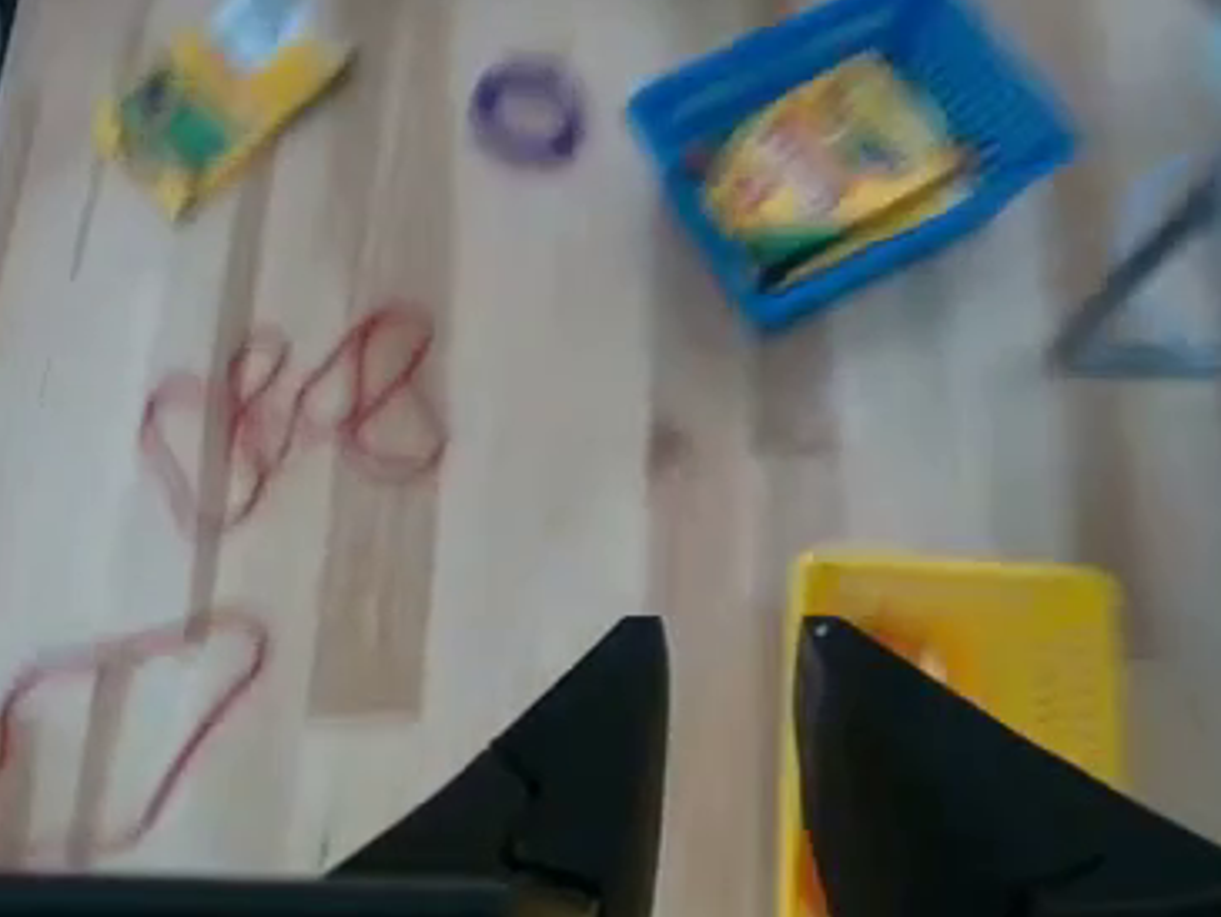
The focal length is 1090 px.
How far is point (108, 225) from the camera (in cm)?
50.0
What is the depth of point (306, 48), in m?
0.515
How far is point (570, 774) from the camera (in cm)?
7.0
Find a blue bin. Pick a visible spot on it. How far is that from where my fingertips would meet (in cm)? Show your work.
Where the fingertips would meet: pixel (732, 659), depth ~ 10.9 cm
Blue bin: pixel (904, 18), depth ~ 48.3 cm
Forward = object depth - fingertip depth = 48.3 - 10.9 = 37.4 cm
Right of the fingertips ~ 11.4 cm
Down from the fingertips ~ -22.3 cm
Distance = sqrt(forward**2 + right**2 + down**2) = sqrt(37.4**2 + 11.4**2 + (-22.3)**2) = 45.0 cm
